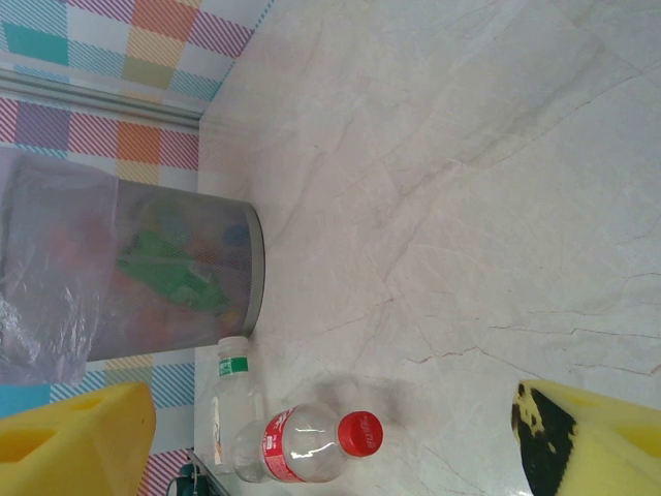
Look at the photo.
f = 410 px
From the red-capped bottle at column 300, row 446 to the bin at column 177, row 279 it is 252 mm.
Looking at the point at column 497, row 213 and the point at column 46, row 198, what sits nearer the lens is the point at column 497, row 213.
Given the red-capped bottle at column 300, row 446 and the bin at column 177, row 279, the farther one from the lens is the bin.
